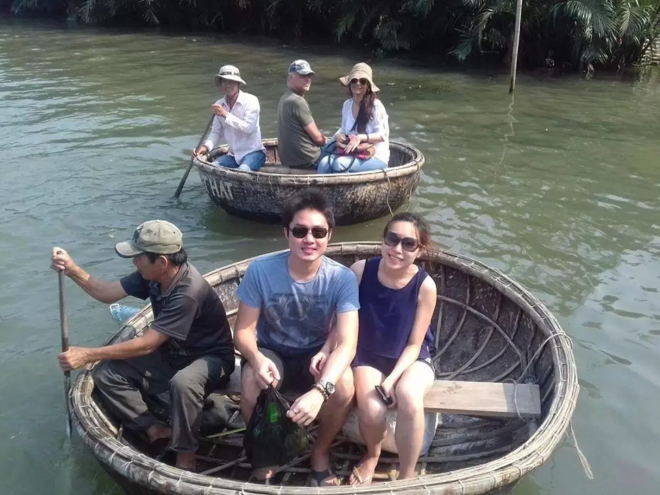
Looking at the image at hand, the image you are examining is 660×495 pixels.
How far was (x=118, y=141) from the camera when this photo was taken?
9.15m

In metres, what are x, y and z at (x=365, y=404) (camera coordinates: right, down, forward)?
(0.18, 0.78, 3.04)

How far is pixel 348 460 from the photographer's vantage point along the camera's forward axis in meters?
3.38

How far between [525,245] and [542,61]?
34.2ft

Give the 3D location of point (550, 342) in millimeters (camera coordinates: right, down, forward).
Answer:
(1245, 535, 3453)

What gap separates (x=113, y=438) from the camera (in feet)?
9.27

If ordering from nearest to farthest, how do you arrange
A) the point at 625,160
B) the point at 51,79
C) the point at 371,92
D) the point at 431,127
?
the point at 371,92 < the point at 625,160 < the point at 431,127 < the point at 51,79

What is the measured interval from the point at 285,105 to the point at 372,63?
1062 centimetres

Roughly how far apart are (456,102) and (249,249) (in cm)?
683

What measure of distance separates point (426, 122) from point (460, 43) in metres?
6.01

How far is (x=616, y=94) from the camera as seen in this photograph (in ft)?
38.9

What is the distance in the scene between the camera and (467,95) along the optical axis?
474 inches

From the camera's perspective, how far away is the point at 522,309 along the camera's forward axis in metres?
3.91

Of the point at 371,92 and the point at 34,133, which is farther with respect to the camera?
the point at 34,133

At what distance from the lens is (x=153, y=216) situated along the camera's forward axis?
6.71 metres

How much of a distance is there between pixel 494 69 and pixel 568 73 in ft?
5.52

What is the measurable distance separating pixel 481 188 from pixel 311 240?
4.81 m

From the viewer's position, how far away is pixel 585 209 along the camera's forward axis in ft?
22.1

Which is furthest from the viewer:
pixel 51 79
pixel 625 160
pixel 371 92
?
pixel 51 79

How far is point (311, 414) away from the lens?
2785 mm

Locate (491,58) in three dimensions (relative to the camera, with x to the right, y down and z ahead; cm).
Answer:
(425, -499, 1608)

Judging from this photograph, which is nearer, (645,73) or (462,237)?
(462,237)

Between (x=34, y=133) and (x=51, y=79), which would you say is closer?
(x=34, y=133)
